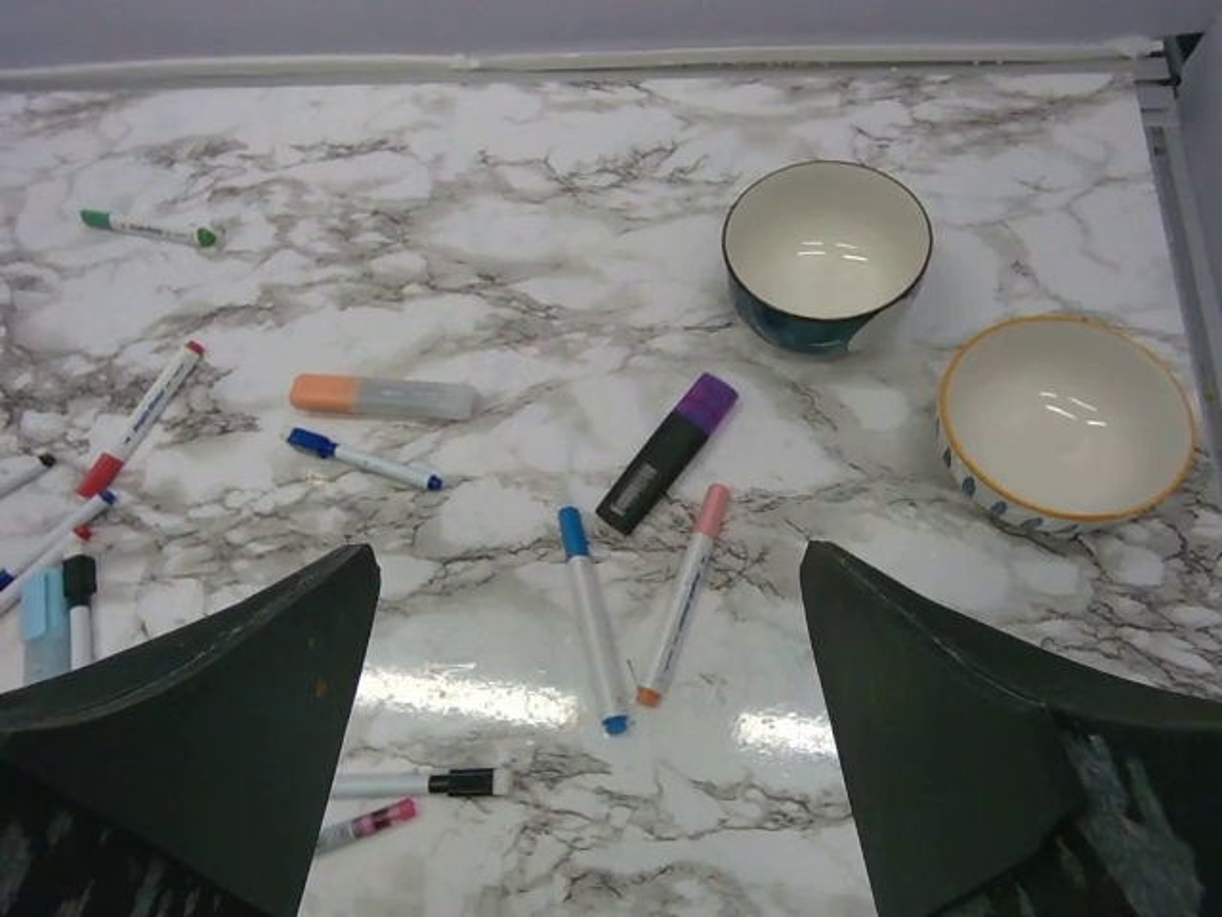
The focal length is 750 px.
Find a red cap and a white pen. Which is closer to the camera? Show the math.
Red cap: pixel (107, 467), depth ≈ 47.7 cm
White pen: pixel (694, 568), depth ≈ 39.5 cm
Depths: 39.5 < 47.7
Closer: white pen
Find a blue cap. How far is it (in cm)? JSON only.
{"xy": [569, 520], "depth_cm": 41.8}
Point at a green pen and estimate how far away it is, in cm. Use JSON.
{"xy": [201, 237], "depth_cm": 56.1}
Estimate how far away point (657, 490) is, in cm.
41.4
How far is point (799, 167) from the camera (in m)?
0.43
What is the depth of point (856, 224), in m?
0.42
